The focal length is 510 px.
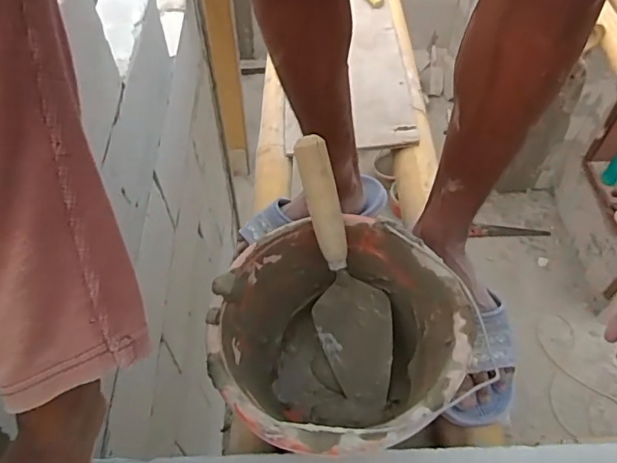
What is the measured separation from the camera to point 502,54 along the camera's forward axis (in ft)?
1.322

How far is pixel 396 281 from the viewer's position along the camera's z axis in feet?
1.815

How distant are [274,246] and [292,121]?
0.358 m

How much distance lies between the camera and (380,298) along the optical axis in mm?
561

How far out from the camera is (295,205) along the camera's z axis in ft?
2.121

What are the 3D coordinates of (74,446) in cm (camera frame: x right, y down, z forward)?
(-14.3, 13.1, 30.6)

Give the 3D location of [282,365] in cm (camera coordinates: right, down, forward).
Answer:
(-3.1, 15.8, 59.5)

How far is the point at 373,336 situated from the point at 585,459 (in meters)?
0.223

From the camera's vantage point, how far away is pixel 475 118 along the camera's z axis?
454mm

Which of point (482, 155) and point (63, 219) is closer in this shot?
point (63, 219)

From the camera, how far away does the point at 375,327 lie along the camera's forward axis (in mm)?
562

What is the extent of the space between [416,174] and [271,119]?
0.260 meters

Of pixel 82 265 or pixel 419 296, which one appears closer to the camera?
pixel 82 265

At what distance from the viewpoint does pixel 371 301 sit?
556 mm

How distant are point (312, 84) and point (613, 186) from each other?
2229mm

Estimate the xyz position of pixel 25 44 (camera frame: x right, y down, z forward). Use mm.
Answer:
(-116, -77, 207)

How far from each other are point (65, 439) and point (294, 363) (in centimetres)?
32.5

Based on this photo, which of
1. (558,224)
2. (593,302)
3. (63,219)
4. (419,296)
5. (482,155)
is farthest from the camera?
(558,224)

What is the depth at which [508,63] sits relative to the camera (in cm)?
40.2

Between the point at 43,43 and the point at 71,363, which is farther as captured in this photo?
the point at 71,363

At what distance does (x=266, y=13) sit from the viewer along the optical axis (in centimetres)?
44.4

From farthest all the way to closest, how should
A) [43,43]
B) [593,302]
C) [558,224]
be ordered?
1. [558,224]
2. [593,302]
3. [43,43]

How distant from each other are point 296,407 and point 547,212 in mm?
2498
